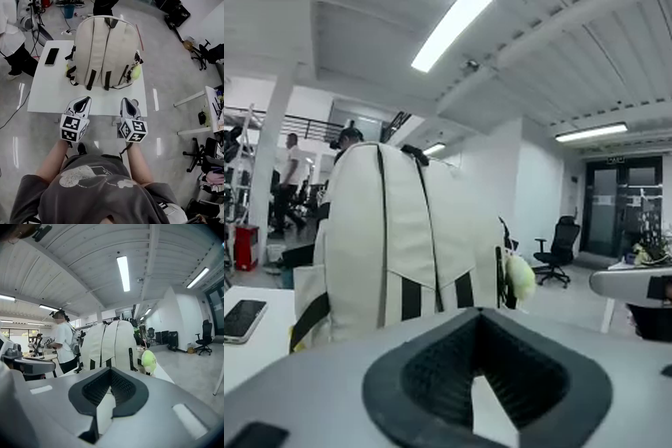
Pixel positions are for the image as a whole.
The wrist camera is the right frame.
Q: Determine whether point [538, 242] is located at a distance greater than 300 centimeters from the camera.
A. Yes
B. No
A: A
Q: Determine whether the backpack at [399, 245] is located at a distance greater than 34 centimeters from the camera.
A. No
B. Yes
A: A
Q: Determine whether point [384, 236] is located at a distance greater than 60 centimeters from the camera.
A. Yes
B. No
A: B
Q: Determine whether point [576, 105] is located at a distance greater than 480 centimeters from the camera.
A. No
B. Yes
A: A
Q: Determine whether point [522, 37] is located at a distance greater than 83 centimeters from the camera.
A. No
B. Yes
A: B
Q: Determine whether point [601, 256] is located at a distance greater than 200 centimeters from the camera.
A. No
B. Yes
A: B
